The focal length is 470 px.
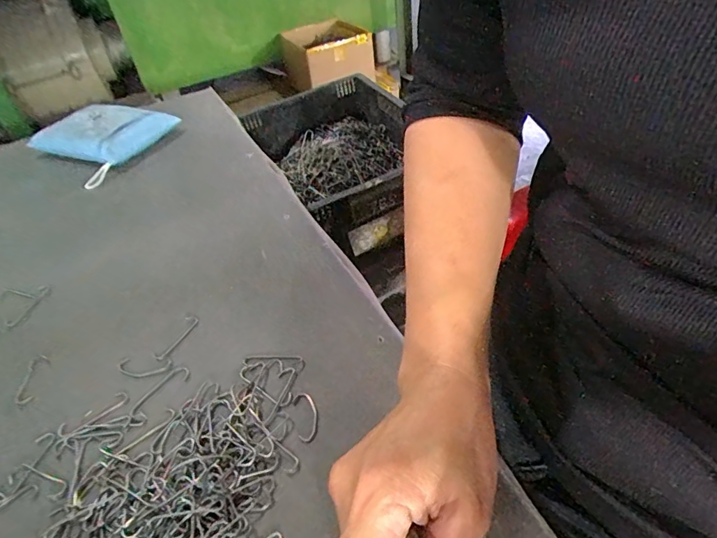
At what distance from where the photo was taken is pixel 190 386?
30.4cm

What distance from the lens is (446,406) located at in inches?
8.26

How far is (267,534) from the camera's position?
0.23 meters

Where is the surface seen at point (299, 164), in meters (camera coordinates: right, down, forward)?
(-0.087, -0.156, 0.697)

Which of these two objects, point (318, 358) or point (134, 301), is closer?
point (318, 358)

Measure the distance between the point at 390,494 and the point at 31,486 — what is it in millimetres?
220

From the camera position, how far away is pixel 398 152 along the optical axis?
2.554ft

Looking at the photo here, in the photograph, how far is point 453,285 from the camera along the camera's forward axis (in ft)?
0.81

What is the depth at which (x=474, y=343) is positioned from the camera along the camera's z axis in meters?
0.23

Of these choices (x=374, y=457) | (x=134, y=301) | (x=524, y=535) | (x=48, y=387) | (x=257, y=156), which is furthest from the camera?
(x=257, y=156)

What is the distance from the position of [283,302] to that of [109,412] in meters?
0.14

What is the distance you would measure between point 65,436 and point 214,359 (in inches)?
3.78

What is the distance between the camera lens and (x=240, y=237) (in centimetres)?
43.7

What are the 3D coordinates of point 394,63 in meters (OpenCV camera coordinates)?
(0.176, -0.993, 2.260)

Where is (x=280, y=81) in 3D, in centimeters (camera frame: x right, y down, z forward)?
(-32.3, -77.7, 193.4)

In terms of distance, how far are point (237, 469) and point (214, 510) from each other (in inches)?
0.89

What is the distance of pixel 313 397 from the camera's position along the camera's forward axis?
0.955ft

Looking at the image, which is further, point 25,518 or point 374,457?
point 25,518

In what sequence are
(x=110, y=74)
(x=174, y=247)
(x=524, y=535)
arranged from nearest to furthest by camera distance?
1. (x=524, y=535)
2. (x=174, y=247)
3. (x=110, y=74)

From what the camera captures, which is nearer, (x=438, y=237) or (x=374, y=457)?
(x=374, y=457)

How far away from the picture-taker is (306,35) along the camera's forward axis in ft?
6.59

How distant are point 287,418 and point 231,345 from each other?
0.07 meters

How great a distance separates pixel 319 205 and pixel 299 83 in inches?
65.29
